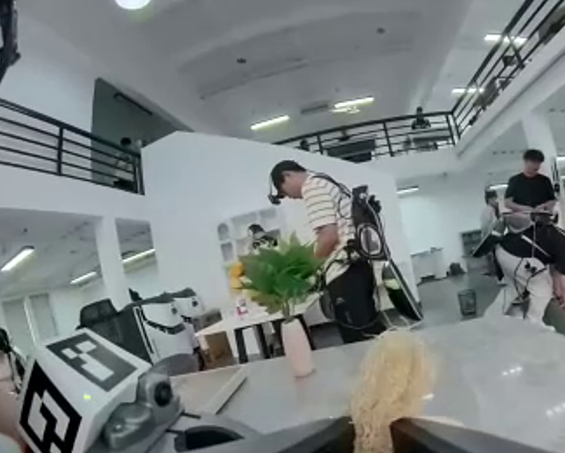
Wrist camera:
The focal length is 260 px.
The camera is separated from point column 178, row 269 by 4.1 meters.
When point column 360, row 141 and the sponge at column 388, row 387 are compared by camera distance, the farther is point column 360, row 141.
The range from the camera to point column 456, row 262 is 4.1 meters.
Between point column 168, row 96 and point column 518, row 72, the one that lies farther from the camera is point column 168, row 96.
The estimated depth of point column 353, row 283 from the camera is 1.3 meters.
